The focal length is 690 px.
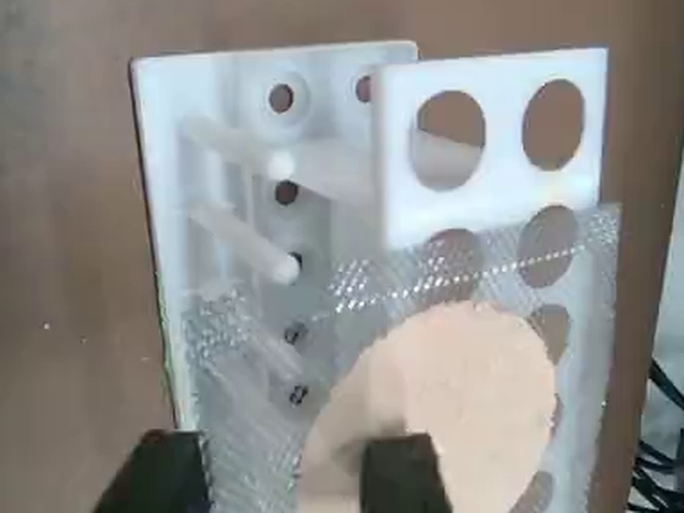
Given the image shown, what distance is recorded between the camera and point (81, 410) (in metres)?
0.238

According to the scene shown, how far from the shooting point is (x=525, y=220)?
0.177 m

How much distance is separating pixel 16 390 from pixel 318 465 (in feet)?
0.390

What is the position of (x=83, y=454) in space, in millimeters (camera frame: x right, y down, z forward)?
(-92, 70, 243)

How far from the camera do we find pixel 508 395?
188 mm

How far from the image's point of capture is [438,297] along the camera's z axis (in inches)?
6.62

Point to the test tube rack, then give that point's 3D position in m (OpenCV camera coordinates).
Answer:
(492, 156), at (0.036, -0.024, 0.167)

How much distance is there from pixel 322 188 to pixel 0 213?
0.101 meters

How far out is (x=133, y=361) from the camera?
24.2 cm

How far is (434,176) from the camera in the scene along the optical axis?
0.530ft

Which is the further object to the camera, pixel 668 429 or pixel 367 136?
pixel 668 429

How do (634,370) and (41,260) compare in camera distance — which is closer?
(41,260)

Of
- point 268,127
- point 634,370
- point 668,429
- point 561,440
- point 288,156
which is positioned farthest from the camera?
point 668,429

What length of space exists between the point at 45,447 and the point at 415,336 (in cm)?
14.6

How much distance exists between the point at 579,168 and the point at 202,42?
123mm

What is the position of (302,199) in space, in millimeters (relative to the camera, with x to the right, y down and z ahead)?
(-14, -21, 250)

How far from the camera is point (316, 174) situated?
188 millimetres

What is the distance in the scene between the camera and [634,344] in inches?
14.96
